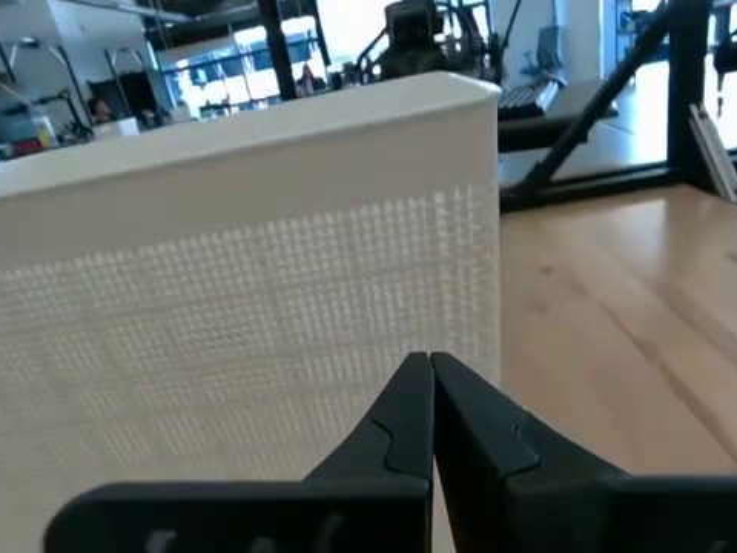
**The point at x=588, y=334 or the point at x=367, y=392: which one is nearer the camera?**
The point at x=367, y=392.

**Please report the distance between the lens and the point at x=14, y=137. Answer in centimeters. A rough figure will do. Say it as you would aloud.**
Three hundred eighty-four centimetres.

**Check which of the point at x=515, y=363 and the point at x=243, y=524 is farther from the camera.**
The point at x=515, y=363.

